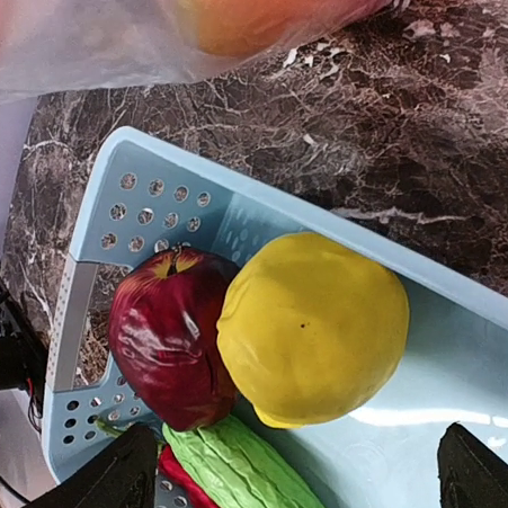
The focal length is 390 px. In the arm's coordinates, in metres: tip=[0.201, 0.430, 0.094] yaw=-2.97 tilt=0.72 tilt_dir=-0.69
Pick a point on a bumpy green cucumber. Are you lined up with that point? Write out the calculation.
Bumpy green cucumber: at (235, 466)
Where the gripper would land if it went straight down: (343, 416)
Gap right in the picture ≈ -0.062 m
Gap up in the picture ≈ -0.044 m
Picture right, in the arm's axes = (cos(yaw), sin(yaw)) = (cos(-2.97), sin(-2.97)) = (-0.985, -0.171)
Picture up, in the arm's axes = (-sin(yaw), cos(yaw)) = (0.171, -0.985)
Move = gap right × picture right + gap up × picture up = -0.062 × (-0.985, -0.171) + (-0.044) × (0.171, -0.985) = (0.054, 0.054) m
Goal = tip + move = (0.201, 0.430) + (0.054, 0.054) = (0.255, 0.484) m
Length of the move = √(0.054² + 0.054²) = 0.076 m
Lined up (within 0.02 m)? 0.076 ≥ 0.02, so no
